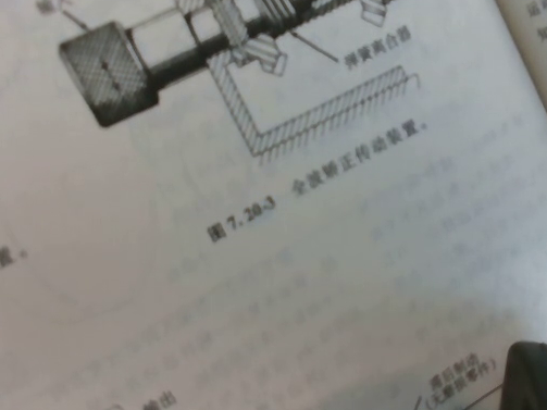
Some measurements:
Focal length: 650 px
Operator: Would you say the point at (73, 207) lies more than 9.1in from where the camera is? True or false?
Robot: False.
Operator: Find the distance between the point at (14, 22) and the point at (527, 407). Report lengths in inches. Roughly is fine.
Robot: roughly 4in
Operator: Range to the point at (527, 407)? Report lengths in inches. Roughly is fine.
Robot: It's about 4in away.
